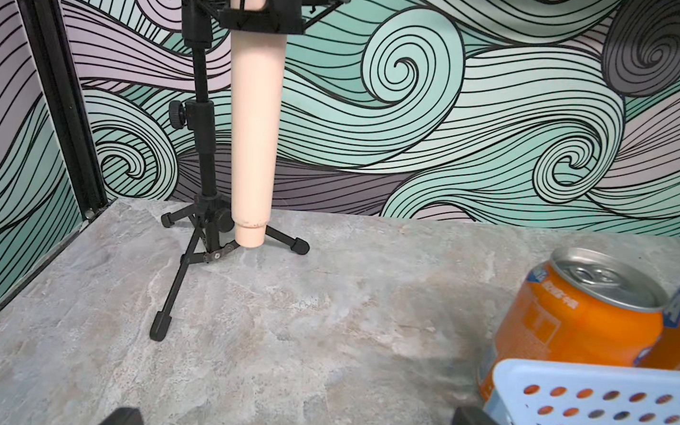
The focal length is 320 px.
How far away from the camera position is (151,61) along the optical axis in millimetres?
403

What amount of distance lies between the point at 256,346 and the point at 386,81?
0.362 meters

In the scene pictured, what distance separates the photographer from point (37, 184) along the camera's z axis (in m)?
0.358

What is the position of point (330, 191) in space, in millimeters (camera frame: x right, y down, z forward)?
(-18, -29, 509)

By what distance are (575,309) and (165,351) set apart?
0.912ft

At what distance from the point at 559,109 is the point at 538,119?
0.028 meters

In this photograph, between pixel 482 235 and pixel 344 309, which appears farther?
pixel 482 235

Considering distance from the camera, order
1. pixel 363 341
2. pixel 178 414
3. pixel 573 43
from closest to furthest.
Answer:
pixel 178 414 < pixel 363 341 < pixel 573 43

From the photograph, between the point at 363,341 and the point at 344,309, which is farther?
the point at 344,309

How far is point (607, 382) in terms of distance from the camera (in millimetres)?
183

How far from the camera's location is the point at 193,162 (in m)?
0.462

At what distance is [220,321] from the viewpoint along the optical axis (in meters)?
0.270

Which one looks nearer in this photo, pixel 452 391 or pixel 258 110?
pixel 258 110

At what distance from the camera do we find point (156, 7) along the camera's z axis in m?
0.382

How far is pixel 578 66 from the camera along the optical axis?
48.8cm

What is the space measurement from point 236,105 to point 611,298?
0.783 feet

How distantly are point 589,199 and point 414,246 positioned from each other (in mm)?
332

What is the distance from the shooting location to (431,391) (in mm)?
250

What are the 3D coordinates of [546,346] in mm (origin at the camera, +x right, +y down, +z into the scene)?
(120, 76, 204)

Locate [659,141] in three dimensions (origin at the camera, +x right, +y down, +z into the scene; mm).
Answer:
(457, -93, 547)

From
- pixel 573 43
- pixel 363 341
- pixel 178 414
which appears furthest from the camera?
pixel 573 43

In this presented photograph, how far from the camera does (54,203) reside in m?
0.386

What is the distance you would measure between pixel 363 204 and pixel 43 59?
1.504 feet
